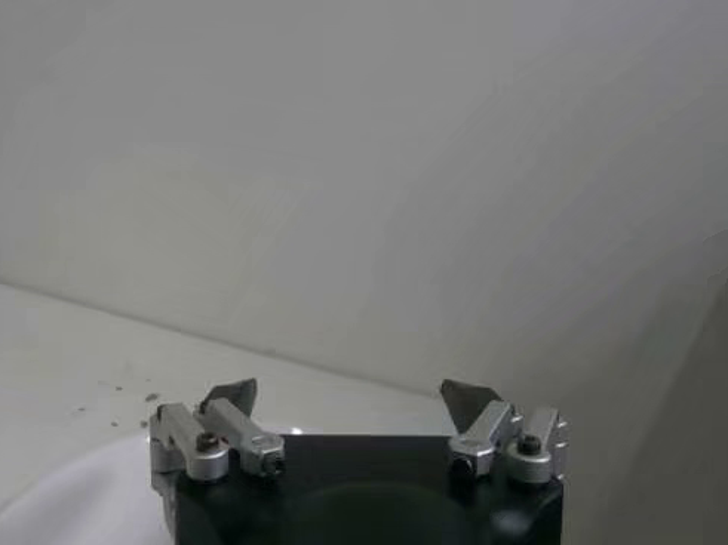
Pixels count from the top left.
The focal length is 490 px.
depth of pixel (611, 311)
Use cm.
~57cm
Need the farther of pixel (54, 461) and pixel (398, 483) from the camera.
pixel (54, 461)
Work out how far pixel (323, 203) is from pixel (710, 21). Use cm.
~42cm
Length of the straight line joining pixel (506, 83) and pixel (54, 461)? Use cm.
~52cm
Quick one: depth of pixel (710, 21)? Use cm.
~51cm
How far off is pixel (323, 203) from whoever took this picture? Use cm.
~54cm
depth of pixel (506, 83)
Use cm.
~52cm
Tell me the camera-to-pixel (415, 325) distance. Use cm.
~57cm
